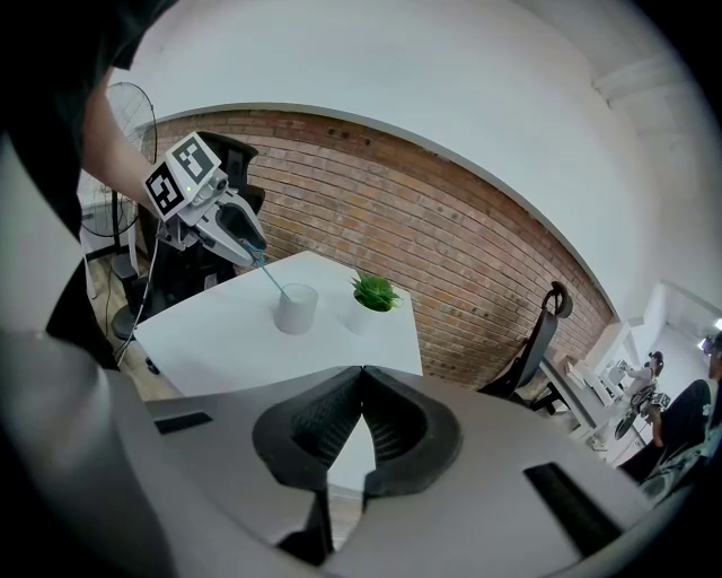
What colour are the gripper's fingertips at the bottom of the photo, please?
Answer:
Black
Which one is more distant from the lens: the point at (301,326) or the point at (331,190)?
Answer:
The point at (331,190).
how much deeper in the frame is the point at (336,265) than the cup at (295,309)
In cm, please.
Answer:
52.8 cm.
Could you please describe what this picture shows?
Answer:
A wide-angle view from a gripper shows a white table with a white container and a potted plant, while a person holds another gripper with square black-and-white markers, in a room with a brick wall.
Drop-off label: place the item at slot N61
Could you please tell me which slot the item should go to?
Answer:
Slot N61
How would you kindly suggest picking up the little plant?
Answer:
Grip its pot gently, keeping it upright.
